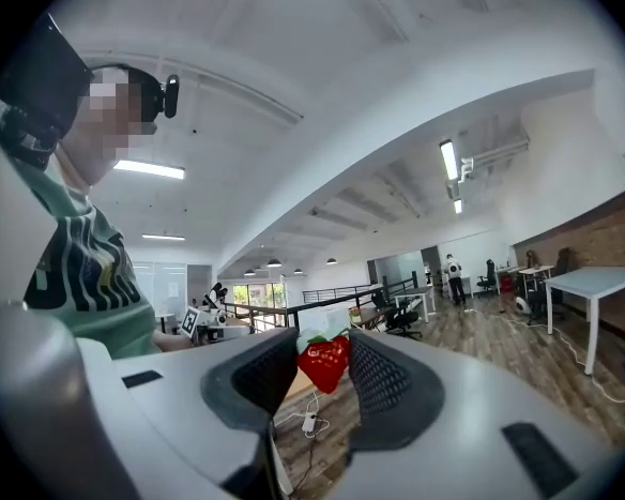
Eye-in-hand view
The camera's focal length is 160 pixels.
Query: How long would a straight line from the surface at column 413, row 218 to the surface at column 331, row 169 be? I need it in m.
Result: 6.12 m
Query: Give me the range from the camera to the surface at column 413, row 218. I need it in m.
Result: The depth is 5.95 m.
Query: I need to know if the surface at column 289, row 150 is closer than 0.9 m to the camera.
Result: nope
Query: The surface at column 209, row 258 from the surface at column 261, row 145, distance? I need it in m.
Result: 4.58 m
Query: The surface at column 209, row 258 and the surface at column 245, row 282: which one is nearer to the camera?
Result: The surface at column 209, row 258.
